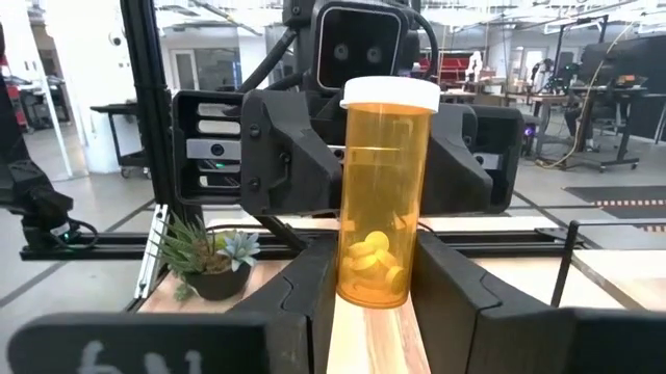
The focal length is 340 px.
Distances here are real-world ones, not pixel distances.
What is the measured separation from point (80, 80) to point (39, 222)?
377.8 centimetres

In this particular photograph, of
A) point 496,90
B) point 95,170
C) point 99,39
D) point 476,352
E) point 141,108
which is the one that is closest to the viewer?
point 476,352

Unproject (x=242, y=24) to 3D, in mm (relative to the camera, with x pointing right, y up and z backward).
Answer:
(-1217, 2106, -4287)

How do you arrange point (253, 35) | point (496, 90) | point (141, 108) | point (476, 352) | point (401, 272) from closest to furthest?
point (476, 352), point (401, 272), point (141, 108), point (253, 35), point (496, 90)

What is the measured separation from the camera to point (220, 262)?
46.8 cm

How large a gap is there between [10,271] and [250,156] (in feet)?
9.00

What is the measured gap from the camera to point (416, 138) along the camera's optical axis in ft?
0.29

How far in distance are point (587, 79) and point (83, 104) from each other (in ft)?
19.01

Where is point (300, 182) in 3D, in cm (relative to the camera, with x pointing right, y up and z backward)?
(-1.4, 0.3, -12.8)

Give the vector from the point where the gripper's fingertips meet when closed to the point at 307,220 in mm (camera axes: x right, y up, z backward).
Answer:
(-80, -53, -652)

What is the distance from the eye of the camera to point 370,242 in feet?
0.31

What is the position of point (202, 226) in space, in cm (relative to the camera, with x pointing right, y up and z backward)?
(-19.3, -5.4, -47.9)

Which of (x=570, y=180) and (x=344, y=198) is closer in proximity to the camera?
(x=344, y=198)

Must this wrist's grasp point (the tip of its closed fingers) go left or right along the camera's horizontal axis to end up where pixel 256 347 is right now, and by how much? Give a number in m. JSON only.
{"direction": "left", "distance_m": 0.020}

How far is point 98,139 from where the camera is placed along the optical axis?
3.65 meters

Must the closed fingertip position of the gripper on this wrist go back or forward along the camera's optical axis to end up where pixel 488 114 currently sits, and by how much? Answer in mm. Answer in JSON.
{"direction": "forward", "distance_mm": 71}

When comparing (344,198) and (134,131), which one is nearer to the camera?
(344,198)

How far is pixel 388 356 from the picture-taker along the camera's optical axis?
0.40 metres

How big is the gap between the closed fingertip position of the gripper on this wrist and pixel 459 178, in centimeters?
4.4

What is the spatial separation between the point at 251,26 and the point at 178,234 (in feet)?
14.80

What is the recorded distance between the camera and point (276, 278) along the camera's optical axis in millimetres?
73

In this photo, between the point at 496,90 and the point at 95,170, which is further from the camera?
the point at 496,90

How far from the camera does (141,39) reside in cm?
48.0

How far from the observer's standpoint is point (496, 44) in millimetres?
4613

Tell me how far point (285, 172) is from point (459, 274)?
99 mm

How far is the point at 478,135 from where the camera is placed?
0.19m

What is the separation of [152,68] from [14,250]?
2662 mm
